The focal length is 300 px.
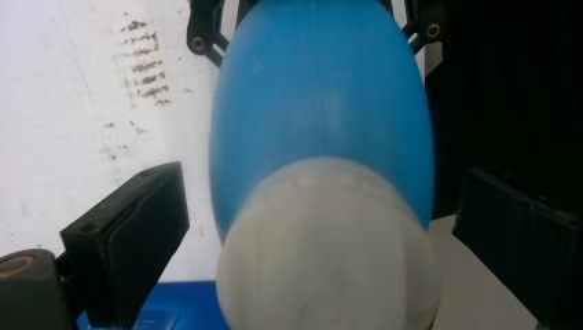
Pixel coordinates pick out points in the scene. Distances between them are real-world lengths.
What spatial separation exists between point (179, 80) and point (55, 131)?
13.8 cm

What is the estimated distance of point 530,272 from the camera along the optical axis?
0.232 ft

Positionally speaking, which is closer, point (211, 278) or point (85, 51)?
point (85, 51)

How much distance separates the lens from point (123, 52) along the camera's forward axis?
262mm

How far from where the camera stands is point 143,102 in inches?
10.80

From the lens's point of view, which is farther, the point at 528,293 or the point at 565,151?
the point at 565,151

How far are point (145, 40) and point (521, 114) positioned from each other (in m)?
0.420

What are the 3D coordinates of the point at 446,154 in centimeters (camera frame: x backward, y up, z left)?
(-39.5, 1.4, -20.5)

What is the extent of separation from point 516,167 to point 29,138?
55.6 centimetres

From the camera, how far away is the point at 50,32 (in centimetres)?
26.1

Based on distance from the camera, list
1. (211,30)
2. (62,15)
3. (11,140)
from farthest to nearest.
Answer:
(11,140) → (62,15) → (211,30)

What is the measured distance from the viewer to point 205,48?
0.117 m

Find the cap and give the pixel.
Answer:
(329, 248)

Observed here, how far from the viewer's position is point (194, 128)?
27.9cm

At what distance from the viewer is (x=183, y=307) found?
0.969ft

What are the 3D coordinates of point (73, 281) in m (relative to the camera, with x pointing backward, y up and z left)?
(-0.061, -0.024, 0.045)

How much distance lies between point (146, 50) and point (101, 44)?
0.135 feet

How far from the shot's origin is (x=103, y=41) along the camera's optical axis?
26.0 centimetres
